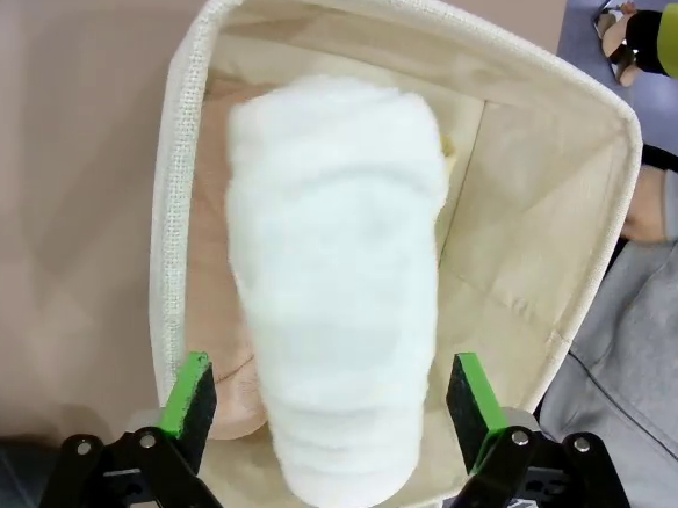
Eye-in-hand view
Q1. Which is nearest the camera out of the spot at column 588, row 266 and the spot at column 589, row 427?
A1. spot at column 588, row 266

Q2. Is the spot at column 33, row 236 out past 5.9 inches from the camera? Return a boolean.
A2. True

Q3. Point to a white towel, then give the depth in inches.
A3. column 332, row 276, 5.7 inches

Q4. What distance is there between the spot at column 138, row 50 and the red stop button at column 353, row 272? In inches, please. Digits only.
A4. Not in view.

